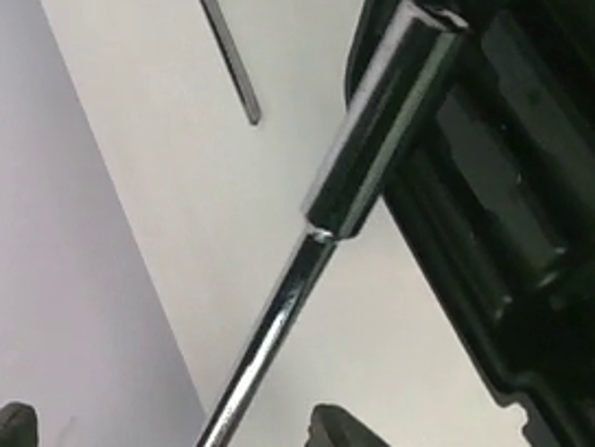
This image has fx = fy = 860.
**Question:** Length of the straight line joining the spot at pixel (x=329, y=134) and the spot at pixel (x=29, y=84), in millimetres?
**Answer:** ~513 mm

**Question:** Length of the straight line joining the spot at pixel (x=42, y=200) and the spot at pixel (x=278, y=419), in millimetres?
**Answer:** ~348 mm

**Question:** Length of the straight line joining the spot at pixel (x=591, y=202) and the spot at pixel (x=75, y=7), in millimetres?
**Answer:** ~528 mm

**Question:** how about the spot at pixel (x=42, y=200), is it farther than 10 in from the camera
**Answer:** Yes.

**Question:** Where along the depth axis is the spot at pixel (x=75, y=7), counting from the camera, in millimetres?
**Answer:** The camera is 657 mm from the spot at pixel (x=75, y=7).

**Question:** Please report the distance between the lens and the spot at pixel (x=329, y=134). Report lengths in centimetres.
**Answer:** 35.9 cm from the camera.

